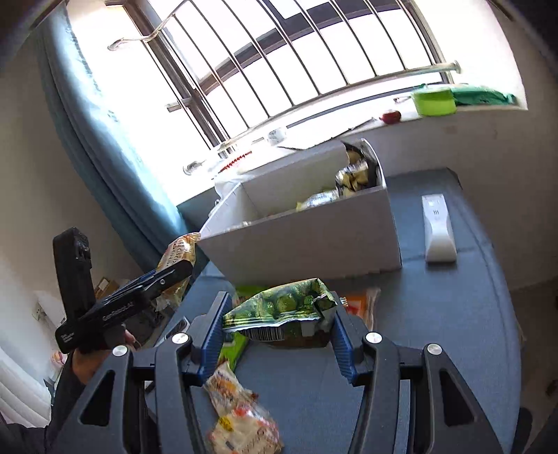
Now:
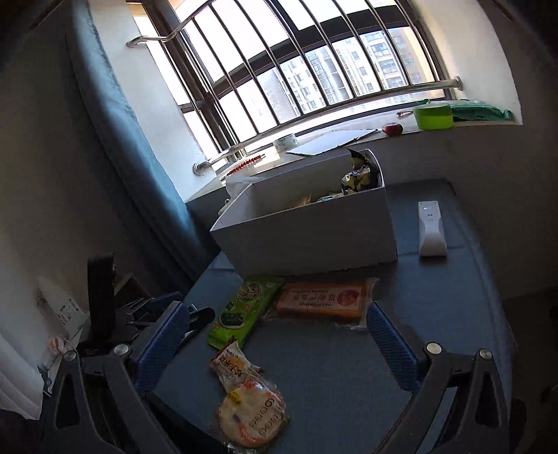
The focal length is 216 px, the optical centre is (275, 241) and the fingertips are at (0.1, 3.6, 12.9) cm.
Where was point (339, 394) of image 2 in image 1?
[336, 422]
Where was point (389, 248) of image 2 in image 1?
[392, 253]
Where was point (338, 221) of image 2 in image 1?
[333, 227]
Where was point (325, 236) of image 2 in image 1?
[320, 244]
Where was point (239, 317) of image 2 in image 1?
[229, 333]
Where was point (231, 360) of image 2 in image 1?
[221, 383]
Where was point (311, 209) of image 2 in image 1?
[306, 214]
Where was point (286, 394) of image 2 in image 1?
[280, 422]
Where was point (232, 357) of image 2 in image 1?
[223, 379]
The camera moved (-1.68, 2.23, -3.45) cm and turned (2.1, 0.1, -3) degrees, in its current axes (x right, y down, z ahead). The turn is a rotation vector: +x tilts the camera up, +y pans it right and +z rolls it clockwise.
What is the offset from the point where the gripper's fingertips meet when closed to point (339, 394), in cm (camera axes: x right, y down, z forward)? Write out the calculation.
Match in image 1: (336, 422)
Lens distortion: too large to triangulate
Depth by eye ≈ 17.2 cm
Right of the camera ≈ 6.6 cm
Down from the camera ≈ 15.5 cm
Offset = (right, down, depth) - fingertips = (6.6, 15.5, 17.2) - (0.1, 3.6, 12.9) = (6.5, 11.9, 4.3) cm
Is that point where the fingertips would close? no
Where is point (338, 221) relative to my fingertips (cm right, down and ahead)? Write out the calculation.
Match in image 1: (333, 227)
Lens distortion: small
With the camera's turn undone = (333, 227) rotated by (-2.1, -0.1, 3) degrees = (333, 238)
Disparity in y = 238 - 221 = 17 px
Pixels from centre = 238 - 241 = -3 px
Depth = (focal length · move down - pixels from centre · move ahead) / disparity = (216 · 2.23 - (-3) · (-3.45)) / 17 = (481.68 - 10.35) / 17 = 471.33 / 17 = 27.7 cm
Right of the camera ≈ 8.4 cm
Down from the camera ≈ -2.8 cm
Offset = (right, down, depth) - fingertips = (8.4, -2.8, 27.7) - (0.1, 3.6, 12.9) = (8.3, -6.4, 14.8) cm
Is that point where the fingertips would close? no
